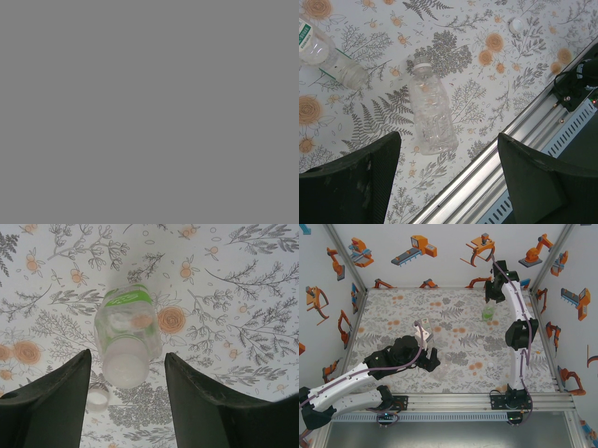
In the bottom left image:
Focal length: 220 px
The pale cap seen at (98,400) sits 9.2 inches from the gripper's fingertips.
